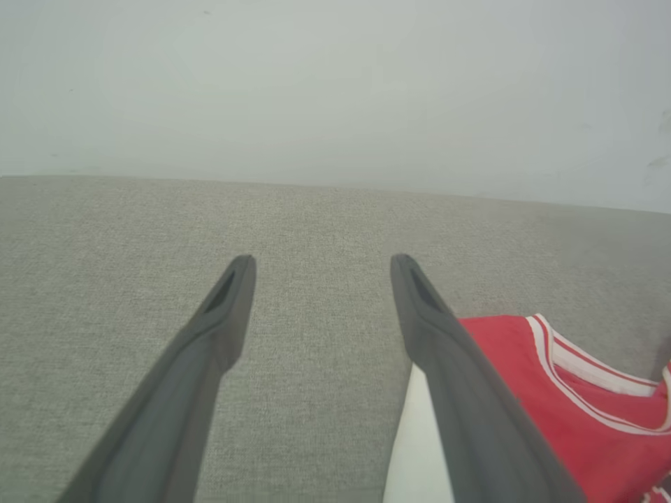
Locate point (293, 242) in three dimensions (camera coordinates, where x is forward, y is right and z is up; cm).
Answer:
(30.8, -3.8, 0.8)

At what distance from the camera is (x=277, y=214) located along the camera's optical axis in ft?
1.142

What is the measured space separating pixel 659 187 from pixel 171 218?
92.2cm

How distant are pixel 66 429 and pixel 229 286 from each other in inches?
6.12

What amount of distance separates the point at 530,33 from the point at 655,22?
0.698ft

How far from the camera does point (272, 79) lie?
1.655 ft

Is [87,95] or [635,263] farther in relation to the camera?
[87,95]

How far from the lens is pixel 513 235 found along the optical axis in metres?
0.366

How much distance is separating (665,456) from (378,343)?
0.153 metres

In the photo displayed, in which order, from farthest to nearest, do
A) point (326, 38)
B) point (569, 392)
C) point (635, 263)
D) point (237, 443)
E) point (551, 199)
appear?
point (551, 199)
point (326, 38)
point (635, 263)
point (569, 392)
point (237, 443)

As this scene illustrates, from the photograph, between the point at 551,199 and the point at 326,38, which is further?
the point at 551,199

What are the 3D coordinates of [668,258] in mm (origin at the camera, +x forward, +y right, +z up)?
(371, 375, -9)

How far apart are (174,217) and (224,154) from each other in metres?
0.283

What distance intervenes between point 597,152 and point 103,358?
2.642 feet

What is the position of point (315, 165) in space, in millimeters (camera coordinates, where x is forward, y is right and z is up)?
(596, -36, 151)

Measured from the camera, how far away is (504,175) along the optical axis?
641mm

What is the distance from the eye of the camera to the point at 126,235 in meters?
0.291

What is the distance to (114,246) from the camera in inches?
10.97

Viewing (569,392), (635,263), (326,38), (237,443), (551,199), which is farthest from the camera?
(551,199)

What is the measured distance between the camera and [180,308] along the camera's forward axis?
23.4 cm

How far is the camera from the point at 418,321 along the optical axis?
0.081 meters

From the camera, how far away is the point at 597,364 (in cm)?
23.4

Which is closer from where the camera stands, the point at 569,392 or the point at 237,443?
the point at 237,443
